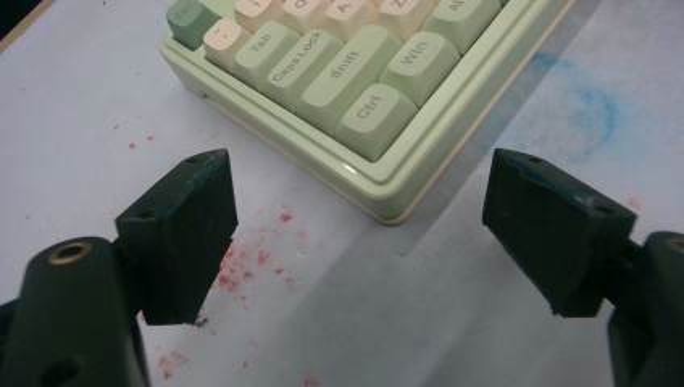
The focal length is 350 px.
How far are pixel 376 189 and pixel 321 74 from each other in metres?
0.045

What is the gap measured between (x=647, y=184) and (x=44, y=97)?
0.334 m

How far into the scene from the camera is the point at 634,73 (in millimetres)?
114

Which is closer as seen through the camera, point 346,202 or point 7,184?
point 346,202

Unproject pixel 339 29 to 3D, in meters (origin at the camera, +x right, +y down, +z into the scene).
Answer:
(-0.001, -0.060, 0.127)

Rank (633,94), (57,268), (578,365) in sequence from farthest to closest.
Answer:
1. (633,94)
2. (578,365)
3. (57,268)

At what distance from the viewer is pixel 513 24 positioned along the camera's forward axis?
4.46 inches

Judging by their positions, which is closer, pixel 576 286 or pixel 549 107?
pixel 576 286

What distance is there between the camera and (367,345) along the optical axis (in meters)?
0.108

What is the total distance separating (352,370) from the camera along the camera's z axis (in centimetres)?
10.6

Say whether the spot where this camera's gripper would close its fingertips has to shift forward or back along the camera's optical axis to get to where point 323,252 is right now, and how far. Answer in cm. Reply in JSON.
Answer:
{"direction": "forward", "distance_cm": 1.8}

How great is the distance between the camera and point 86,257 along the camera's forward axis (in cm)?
6.7

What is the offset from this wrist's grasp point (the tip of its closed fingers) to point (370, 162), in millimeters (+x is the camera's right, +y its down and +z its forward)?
(4, -5, 3)

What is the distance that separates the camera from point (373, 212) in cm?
11.6

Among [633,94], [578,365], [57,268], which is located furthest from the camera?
[633,94]

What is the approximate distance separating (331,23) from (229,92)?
0.157 ft

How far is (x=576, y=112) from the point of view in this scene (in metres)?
0.116

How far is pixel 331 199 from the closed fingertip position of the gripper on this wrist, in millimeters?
28

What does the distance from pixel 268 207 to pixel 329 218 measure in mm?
28

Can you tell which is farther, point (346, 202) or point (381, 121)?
point (346, 202)

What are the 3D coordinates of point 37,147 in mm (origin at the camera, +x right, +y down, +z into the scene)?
(-191, -29, 218)

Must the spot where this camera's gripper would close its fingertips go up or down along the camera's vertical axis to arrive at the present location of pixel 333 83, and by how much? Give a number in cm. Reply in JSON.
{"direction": "up", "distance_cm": 3.2}

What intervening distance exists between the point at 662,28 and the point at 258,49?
5.52 inches

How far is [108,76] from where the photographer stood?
0.738 feet

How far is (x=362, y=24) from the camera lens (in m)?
0.127

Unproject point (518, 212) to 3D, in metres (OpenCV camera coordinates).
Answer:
(0.043, 0.004, 0.085)

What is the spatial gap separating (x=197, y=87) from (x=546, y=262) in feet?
0.531
